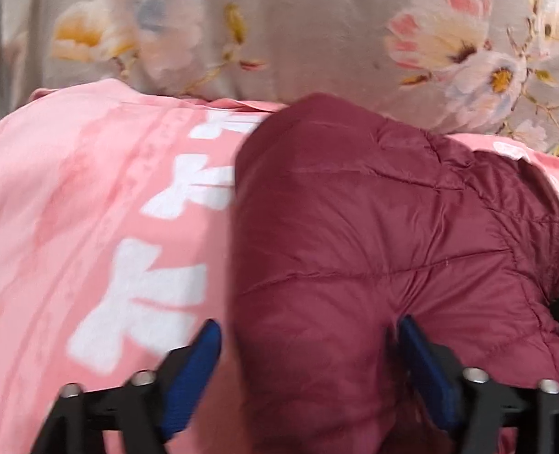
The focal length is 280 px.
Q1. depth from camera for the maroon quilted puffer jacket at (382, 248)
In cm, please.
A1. approximately 12.6 cm

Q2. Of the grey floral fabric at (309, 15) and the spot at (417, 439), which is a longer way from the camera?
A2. the grey floral fabric at (309, 15)

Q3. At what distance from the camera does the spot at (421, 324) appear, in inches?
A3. approximately 4.2 in

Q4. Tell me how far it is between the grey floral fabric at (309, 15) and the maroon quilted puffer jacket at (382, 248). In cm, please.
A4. approximately 36.4 cm

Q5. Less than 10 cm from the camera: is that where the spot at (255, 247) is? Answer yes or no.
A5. no

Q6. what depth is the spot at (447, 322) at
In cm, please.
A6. approximately 10.3 cm

